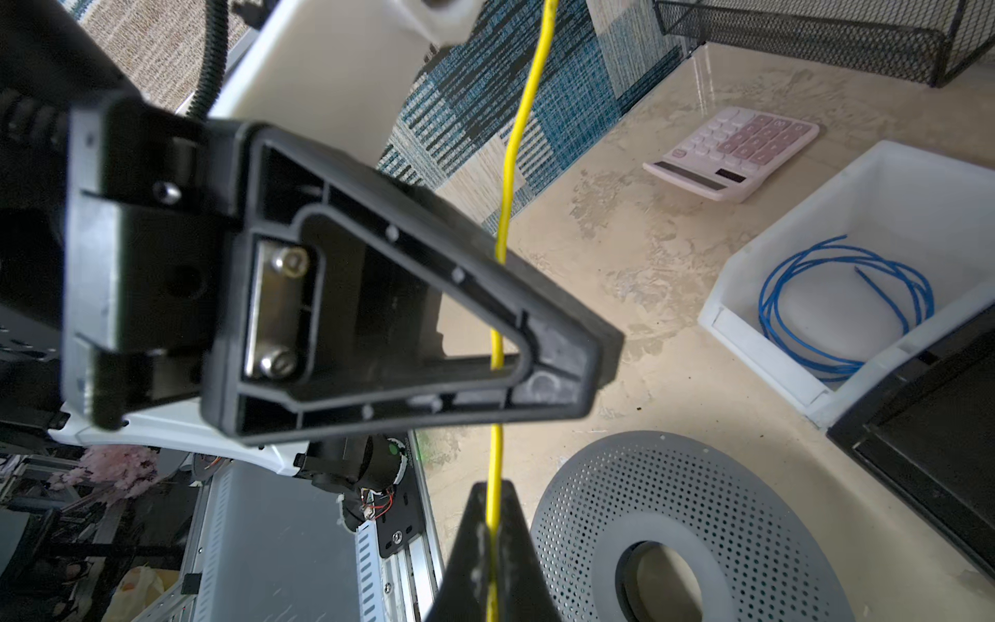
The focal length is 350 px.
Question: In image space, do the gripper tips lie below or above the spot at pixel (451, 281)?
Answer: below

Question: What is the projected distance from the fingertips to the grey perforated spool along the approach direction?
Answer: 11.7 cm

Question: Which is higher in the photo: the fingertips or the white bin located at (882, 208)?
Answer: the white bin located at (882, 208)

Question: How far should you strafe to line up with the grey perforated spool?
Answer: right 12.0 cm

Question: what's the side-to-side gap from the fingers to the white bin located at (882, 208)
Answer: right 33.3 cm

